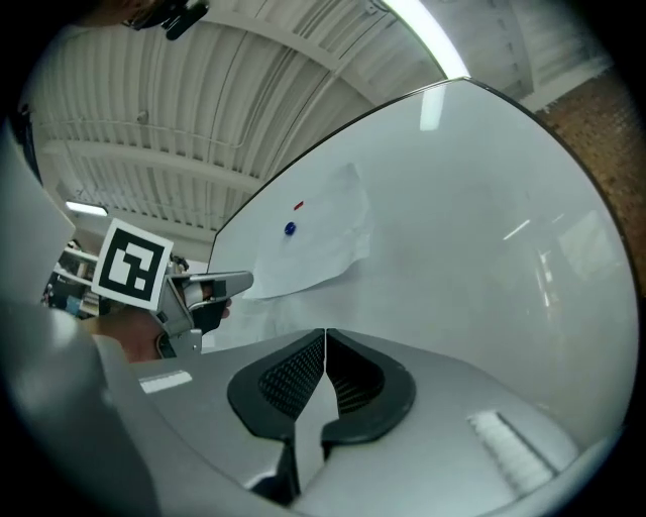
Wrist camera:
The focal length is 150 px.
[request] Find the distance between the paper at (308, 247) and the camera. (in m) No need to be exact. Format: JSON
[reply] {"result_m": 0.26}
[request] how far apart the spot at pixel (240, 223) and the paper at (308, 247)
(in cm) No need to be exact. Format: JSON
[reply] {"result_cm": 39}
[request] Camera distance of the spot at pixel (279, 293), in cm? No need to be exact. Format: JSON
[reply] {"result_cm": 27}
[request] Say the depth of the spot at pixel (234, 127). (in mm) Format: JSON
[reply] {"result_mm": 1074}
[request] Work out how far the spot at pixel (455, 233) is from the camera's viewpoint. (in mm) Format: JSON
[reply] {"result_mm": 138}
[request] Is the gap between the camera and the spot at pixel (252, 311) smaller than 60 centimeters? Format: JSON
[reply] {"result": true}
